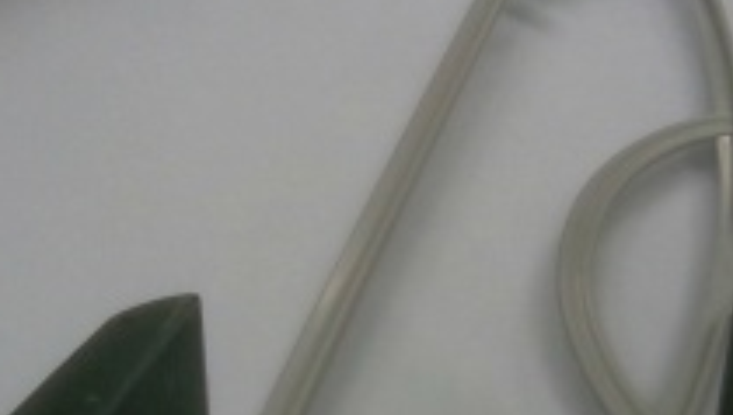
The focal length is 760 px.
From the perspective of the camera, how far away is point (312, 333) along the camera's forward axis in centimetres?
21.1

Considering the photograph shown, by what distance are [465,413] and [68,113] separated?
19.1cm

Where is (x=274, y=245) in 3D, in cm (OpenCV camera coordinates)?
(-2.8, 1.2, 23.7)

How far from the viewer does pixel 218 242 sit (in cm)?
24.1

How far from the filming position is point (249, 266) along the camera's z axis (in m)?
0.233

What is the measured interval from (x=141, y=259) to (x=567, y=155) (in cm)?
14.0

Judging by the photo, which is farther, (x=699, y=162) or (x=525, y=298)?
(x=699, y=162)

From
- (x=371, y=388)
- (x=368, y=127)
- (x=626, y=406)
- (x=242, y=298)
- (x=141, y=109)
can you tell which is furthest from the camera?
(x=141, y=109)

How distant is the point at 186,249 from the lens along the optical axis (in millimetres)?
240

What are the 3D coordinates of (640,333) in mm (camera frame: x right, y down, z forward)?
(74, 34, 201)

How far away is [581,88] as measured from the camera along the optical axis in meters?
0.267

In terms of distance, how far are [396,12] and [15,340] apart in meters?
0.184

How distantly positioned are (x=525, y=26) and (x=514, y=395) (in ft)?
0.513

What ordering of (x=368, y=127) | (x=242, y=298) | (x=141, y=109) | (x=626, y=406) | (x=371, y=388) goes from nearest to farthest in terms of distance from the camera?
(x=626, y=406)
(x=371, y=388)
(x=242, y=298)
(x=368, y=127)
(x=141, y=109)

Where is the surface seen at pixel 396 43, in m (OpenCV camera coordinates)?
(0.012, -0.061, 0.296)

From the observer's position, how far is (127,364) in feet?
0.259

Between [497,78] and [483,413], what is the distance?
0.132m

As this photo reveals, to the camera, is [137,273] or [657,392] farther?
[137,273]

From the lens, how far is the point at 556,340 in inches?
7.97

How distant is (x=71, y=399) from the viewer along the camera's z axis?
0.072 meters

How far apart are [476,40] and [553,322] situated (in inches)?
4.33

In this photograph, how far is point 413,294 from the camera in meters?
0.218

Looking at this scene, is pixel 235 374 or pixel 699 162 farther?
pixel 699 162
